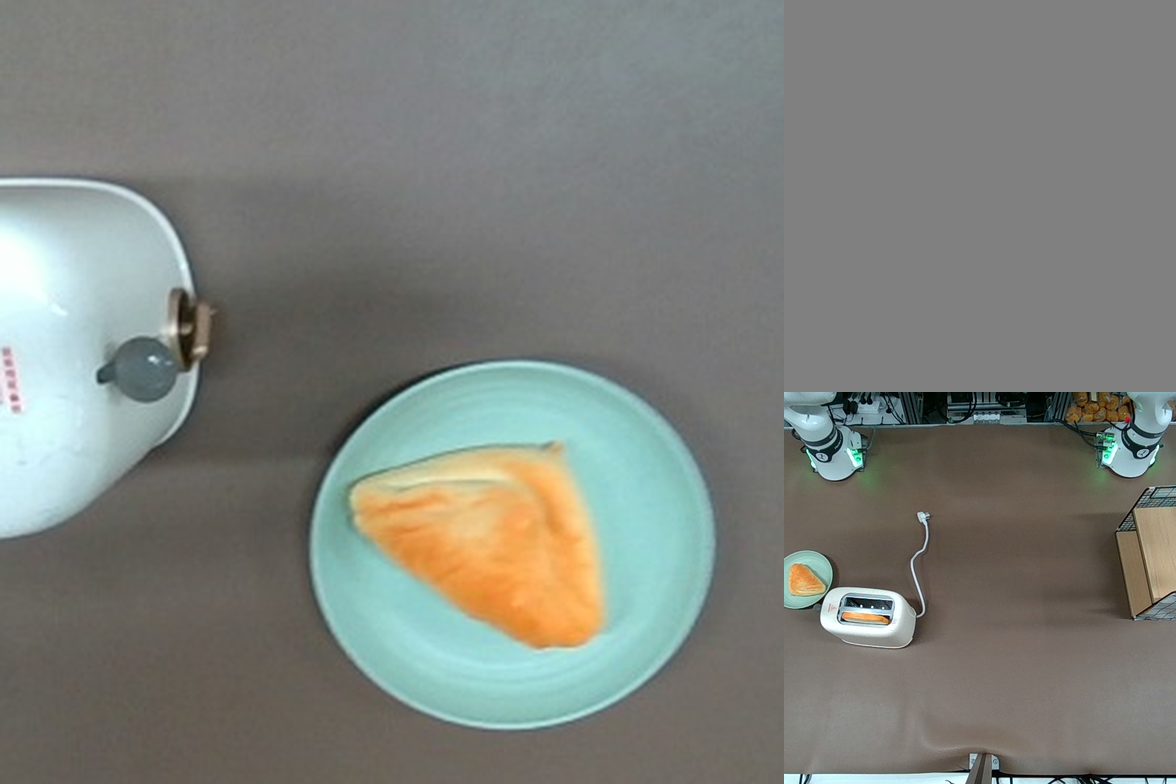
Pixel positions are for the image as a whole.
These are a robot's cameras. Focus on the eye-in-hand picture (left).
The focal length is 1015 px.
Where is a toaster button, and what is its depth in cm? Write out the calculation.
Location: (139, 368)
Endpoints: (123, 393), (167, 343)
Apparent span = √((167 − 123)² + (393 − 343)²) = 67 px
Actual span ≈ 2.4 cm
Depth = focal length × actual span ÷ apparent span = 1015 × 2.4 ÷ 67 = 36.4 cm
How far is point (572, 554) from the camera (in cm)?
50.3
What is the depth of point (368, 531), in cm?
50.6
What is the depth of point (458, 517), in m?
0.487
